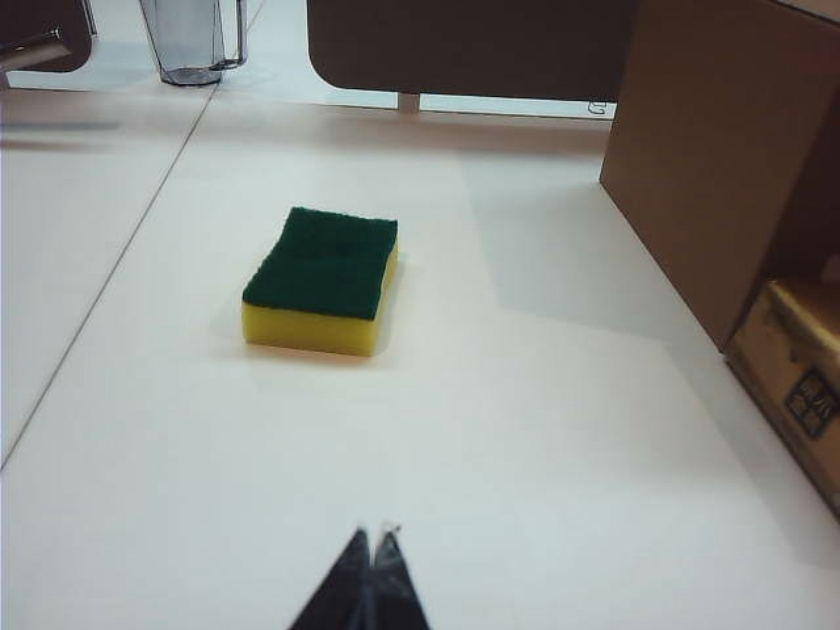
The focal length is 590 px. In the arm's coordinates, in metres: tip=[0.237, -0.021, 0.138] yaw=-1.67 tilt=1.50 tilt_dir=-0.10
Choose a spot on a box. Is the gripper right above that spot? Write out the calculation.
Box: pixel (782, 353)
Where the gripper would land: below the image
Error right in the image ≈ 0.183 m
Error up in the image ≈ 0.178 m
Image right, in the arm's axes = (cos(yaw), sin(yaw)) = (cos(-1.67), sin(-1.67)) = (-0.099, -0.995)
Image up, in the arm's axes = (-sin(yaw), cos(yaw)) = (0.995, -0.099)
Move = error right × image right + error up × image up = 0.183 × (-0.099, -0.995) + 0.178 × (0.995, -0.099) = (0.159, -0.200) m
Target = tip + move = (0.237, -0.021) + (0.159, -0.200) = (0.396, -0.221) m
Length of the move = √(0.159² + (-0.200)²) = 0.256 m
Lined up (within 0.02 m)? 0.256 ≥ 0.02, so no
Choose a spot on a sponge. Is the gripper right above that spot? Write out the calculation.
Sponge: pixel (313, 295)
Where the gripper would land: below the image
Error right in the image ≈ -0.051 m
Error up in the image ≈ 0.210 m
Image right, in the arm's axes = (cos(yaw), sin(yaw)) = (cos(-1.67), sin(-1.67)) = (-0.099, -0.995)
Image up, in the arm's axes = (-sin(yaw), cos(yaw)) = (0.995, -0.099)
Move = error right × image right + error up × image up = -0.051 × (-0.099, -0.995) + 0.210 × (0.995, -0.099) = (0.214, 0.030) m
Target = tip + move = (0.237, -0.021) + (0.214, 0.030) = (0.451, 0.009) m
Length of the move = √(0.214² + 0.030²) = 0.216 m
Lined up (within 0.02 m)? 0.216 ≥ 0.02, so no
